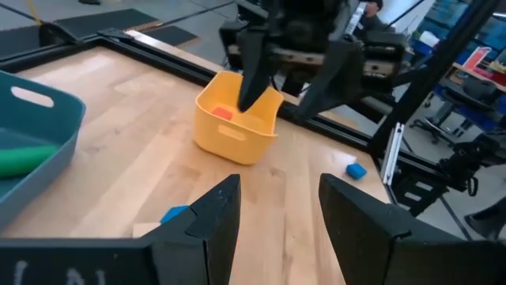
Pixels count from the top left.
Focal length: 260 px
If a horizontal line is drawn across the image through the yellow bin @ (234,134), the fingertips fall below it.
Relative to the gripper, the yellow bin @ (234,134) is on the left.
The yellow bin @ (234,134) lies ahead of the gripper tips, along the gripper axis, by 27.9 centimeters.
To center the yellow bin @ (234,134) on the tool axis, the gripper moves 4.3 centimeters left and 6.4 centimeters down.
